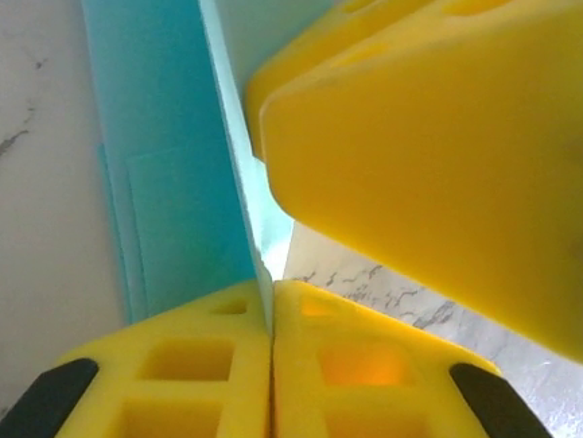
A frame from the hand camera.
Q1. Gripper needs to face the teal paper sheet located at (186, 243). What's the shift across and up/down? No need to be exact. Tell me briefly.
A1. 15 millimetres left and 14 millimetres up should do it.

